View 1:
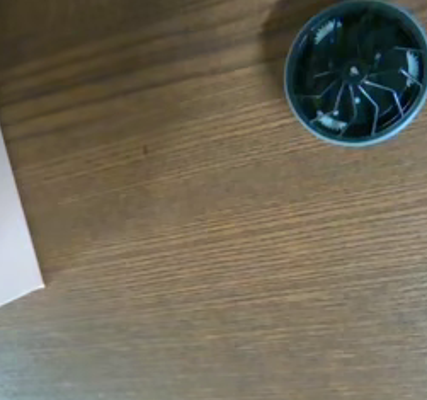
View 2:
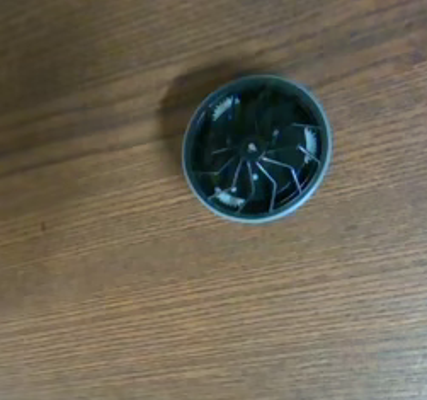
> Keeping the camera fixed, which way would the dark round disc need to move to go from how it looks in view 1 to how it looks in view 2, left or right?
Left.
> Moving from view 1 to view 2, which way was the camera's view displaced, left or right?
Right.
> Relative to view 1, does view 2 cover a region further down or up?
Up.
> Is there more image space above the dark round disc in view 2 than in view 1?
Yes.
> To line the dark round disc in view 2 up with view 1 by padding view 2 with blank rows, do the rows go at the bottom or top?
Bottom.
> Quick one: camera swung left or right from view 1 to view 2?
Right.
